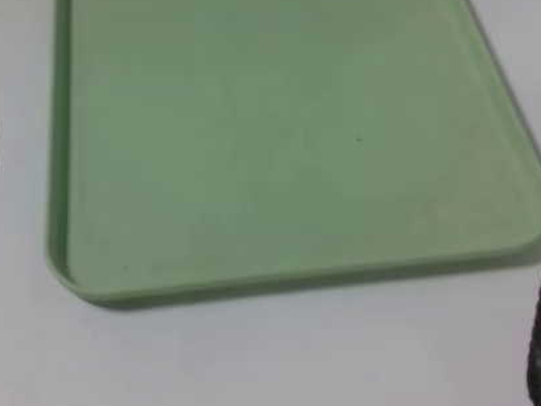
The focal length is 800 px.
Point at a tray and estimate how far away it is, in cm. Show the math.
Position in the image: (283, 107)
Opposite edges: (55, 90), (483, 41)
Span in pixels = √((483 - 55)² + (90 - 41)²) = 431 px
True span ≈ 26.7 cm
Depth = focal length × true span / span in pixels = 800 × 26.7 / 431 = 49.6 cm
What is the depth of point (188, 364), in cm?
39.0
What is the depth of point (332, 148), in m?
0.464
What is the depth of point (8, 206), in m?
0.451
